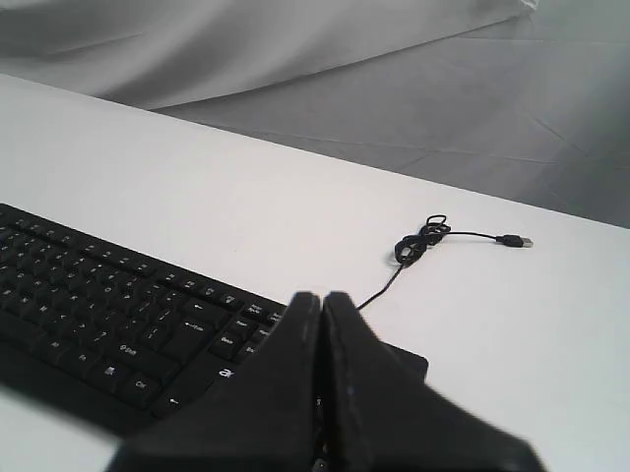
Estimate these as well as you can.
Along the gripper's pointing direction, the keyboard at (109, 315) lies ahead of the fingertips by 0.209 meters.
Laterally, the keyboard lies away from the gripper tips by 0.148 meters left.
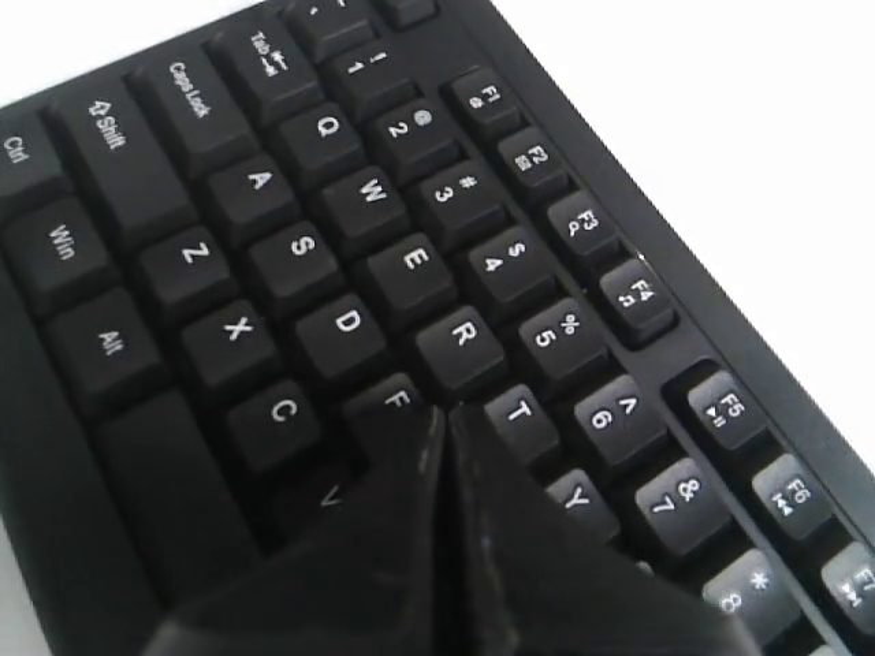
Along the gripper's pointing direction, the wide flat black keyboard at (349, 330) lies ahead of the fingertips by 0.021 meters.
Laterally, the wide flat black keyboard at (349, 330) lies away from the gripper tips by 0.018 meters left.
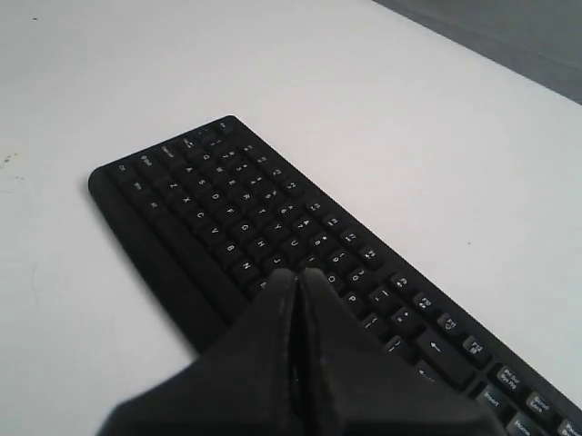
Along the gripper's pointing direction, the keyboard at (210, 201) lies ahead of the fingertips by 0.212 meters.
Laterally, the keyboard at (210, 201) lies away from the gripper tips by 0.059 meters left.
